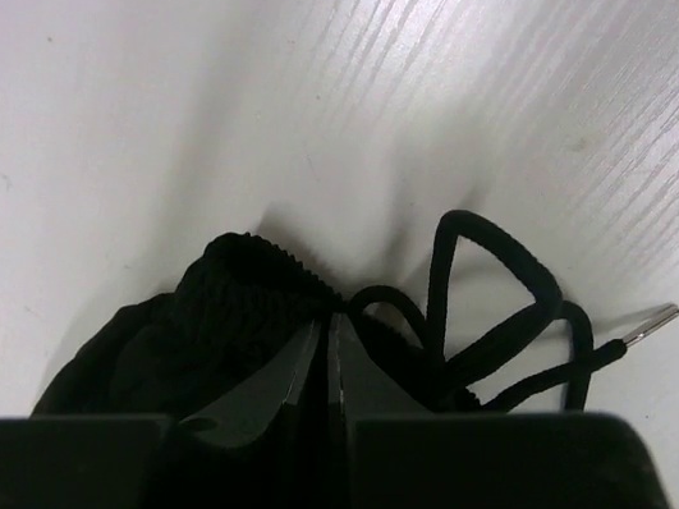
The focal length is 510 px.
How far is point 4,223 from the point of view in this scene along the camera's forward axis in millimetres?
207

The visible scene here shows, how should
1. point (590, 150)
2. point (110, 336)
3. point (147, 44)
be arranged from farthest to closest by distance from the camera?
point (110, 336)
point (147, 44)
point (590, 150)

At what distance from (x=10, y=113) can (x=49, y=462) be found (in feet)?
0.624

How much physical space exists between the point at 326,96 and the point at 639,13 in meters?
0.080

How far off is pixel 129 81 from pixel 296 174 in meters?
0.062

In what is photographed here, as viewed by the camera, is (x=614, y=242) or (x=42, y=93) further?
(x=42, y=93)

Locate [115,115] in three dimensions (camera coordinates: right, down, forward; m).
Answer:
(-0.075, -0.046, 0.169)

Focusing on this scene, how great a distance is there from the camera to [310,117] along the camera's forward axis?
0.493 ft

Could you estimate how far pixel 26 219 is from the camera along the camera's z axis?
0.202 meters

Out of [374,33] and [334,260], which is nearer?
[374,33]

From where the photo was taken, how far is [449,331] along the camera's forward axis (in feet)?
0.553

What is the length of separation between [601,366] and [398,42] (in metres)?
0.112

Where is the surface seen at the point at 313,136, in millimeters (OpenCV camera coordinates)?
(-8, -36, 153)

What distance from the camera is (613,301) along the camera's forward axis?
0.485ft

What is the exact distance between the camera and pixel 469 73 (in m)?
0.132

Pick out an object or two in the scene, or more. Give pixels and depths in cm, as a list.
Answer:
- ribbed waistband (241, 283): 16.0 cm

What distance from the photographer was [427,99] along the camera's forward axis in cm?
13.8

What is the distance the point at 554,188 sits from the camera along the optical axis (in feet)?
0.456
